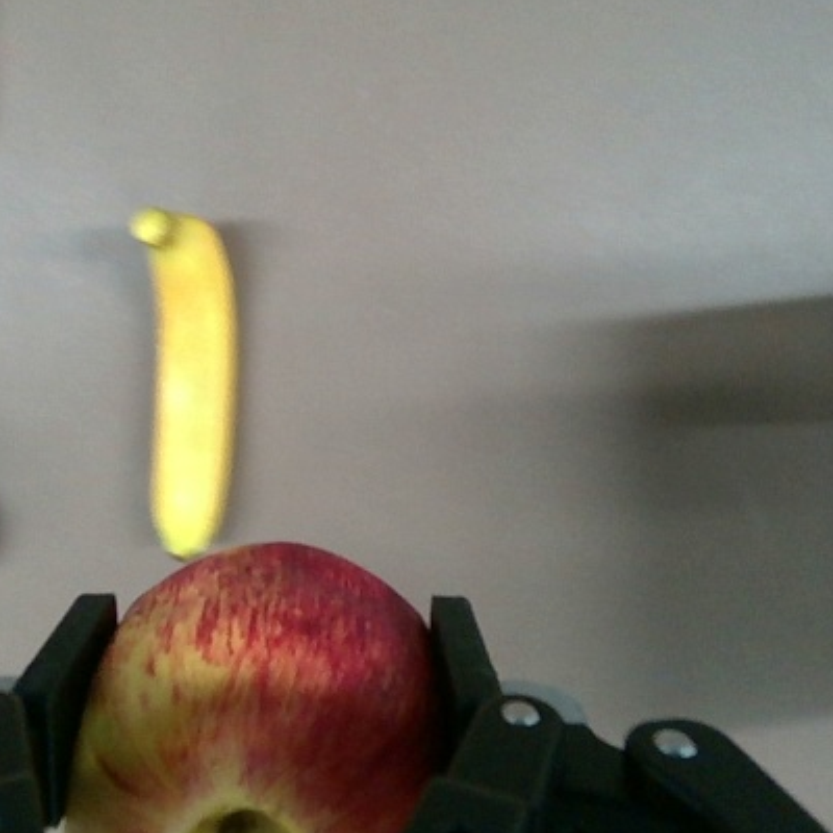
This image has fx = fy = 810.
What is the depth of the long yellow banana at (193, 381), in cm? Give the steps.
Real span ~ 4.2 cm
Edges: (157, 384), (236, 378)
Span in pixels = sqrt((236 - 157)**2 + (384 - 378)**2) = 79 px
Distance from the camera = focal length * real span / span in pixels = 810 * 4.2 / 79 = 43.1 cm
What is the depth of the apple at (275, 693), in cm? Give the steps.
Real span ~ 5.8 cm
Edges: (90, 693), (436, 693)
Span in pixels = 436 - 90 = 346 px
Distance from the camera = focal length * real span / span in pixels = 810 * 5.8 / 346 = 13.6 cm
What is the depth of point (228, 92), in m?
0.450
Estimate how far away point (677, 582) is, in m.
0.489
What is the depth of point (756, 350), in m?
0.473
